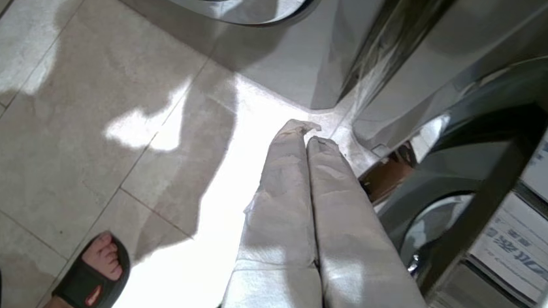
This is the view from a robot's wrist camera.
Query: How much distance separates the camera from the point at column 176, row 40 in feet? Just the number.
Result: 4.0
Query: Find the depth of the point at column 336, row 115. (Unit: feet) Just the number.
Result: 3.6
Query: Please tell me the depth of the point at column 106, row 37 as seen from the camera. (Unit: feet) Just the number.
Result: 4.1
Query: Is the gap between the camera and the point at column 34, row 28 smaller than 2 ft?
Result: No
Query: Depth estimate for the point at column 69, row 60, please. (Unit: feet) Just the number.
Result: 4.1
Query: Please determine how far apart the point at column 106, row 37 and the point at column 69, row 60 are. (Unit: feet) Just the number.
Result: 0.4
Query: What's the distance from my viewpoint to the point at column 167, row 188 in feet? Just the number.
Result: 3.7
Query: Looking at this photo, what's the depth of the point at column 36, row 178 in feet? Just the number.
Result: 3.9
